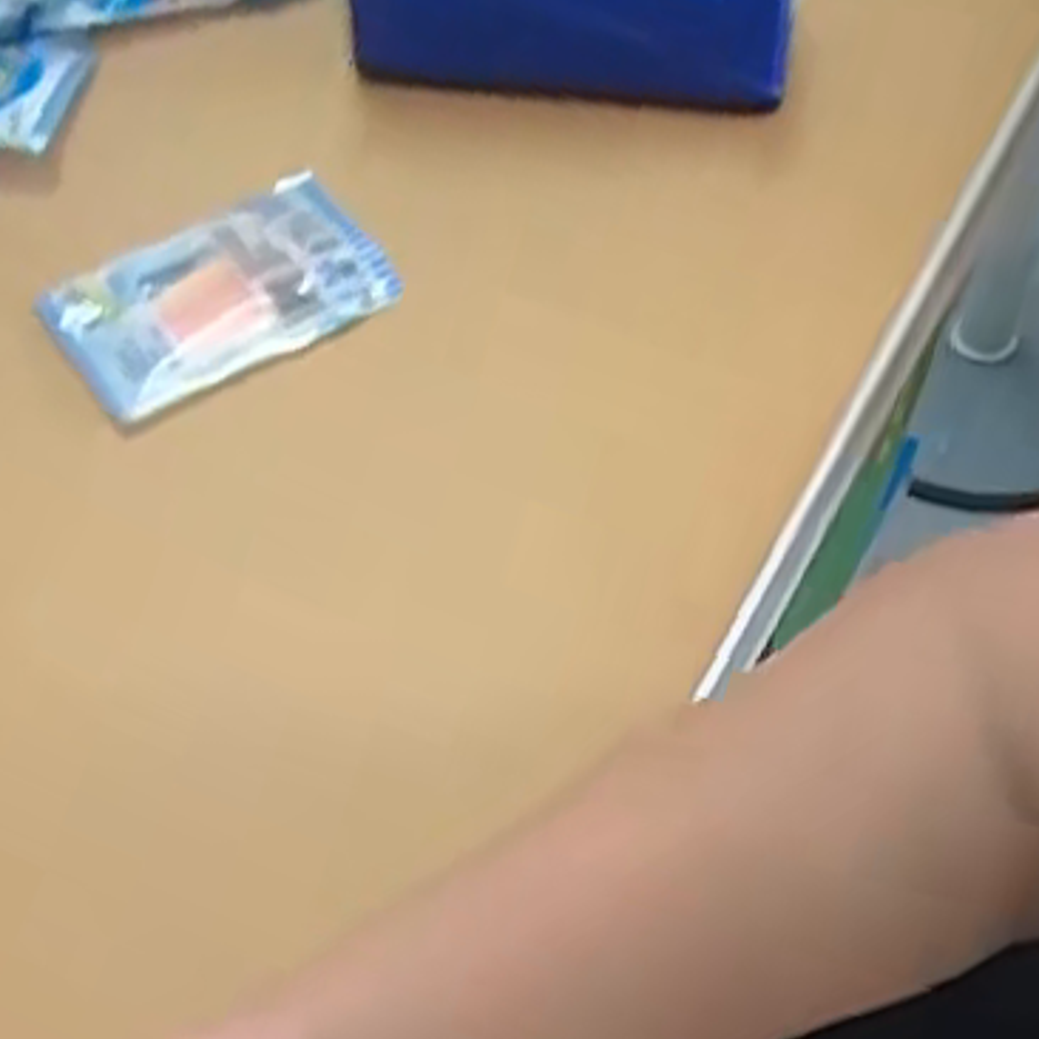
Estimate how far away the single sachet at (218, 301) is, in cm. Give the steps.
Edge pixels: (74, 369), (365, 232)
True size ≈ 10.3 cm
Size in pixels = √((365 − 74)² + (369 − 232)²) = 322 px
Focal length ≈ 1650 px
Distance from the camera = focal length × true size ÷ size in pixels = 1650 × 10.3 ÷ 322 = 52.8 cm
